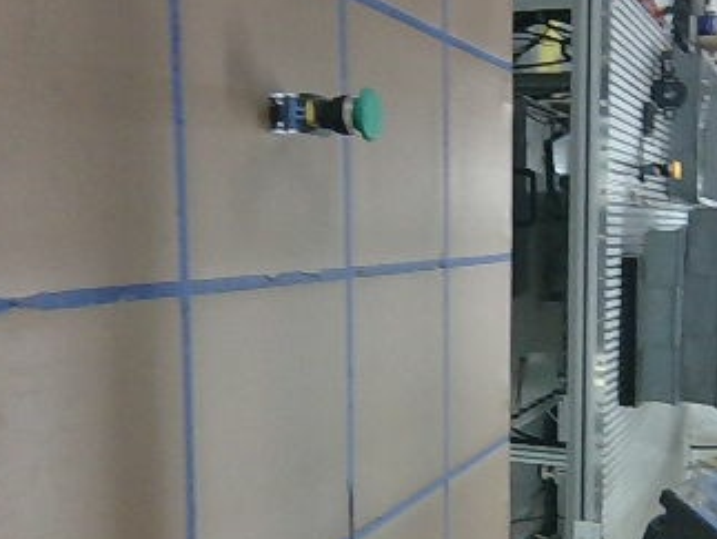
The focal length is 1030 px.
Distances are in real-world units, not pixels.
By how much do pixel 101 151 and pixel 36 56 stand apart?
0.058m

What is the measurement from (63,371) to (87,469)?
0.055 m

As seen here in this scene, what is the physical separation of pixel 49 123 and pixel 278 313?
211 millimetres

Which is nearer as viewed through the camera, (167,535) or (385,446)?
(167,535)

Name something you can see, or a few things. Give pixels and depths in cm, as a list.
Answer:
- button [367, 116]: 70.3 cm

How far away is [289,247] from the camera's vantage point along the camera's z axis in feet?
2.302

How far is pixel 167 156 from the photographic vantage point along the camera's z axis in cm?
60.1

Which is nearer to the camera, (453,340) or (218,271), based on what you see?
(218,271)

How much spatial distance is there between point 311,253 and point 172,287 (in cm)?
14.1

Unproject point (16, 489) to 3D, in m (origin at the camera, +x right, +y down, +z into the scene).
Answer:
(-0.164, 0.107, 0.514)

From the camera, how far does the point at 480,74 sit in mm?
952

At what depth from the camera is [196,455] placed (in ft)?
2.039

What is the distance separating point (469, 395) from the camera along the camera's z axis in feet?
3.103

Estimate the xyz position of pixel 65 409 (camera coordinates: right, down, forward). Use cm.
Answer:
(-14.7, 7.1, 53.8)

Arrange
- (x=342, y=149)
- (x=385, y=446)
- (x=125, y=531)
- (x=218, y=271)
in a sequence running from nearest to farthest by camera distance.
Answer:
(x=125, y=531), (x=218, y=271), (x=342, y=149), (x=385, y=446)

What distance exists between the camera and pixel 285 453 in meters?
0.699

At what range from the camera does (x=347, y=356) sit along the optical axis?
0.765 meters

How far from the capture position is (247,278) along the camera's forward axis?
0.661 meters
